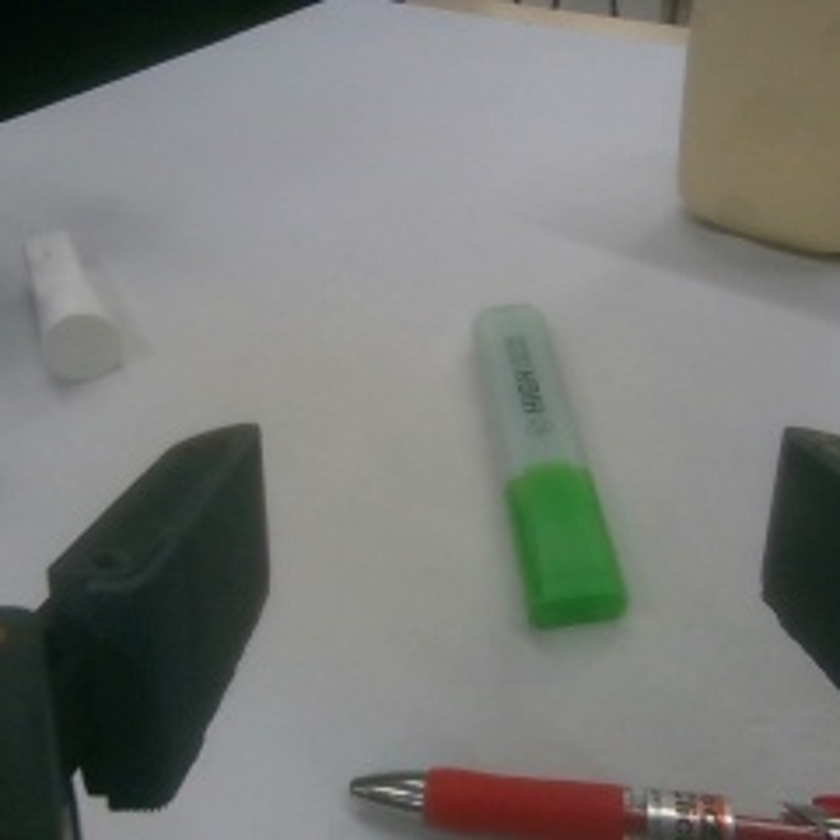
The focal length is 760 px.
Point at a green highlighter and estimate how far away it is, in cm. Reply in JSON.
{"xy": [565, 544], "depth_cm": 18.5}
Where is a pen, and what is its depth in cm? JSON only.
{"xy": [460, 799], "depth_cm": 14.8}
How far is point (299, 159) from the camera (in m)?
0.401
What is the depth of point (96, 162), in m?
0.422
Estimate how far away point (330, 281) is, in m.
0.310
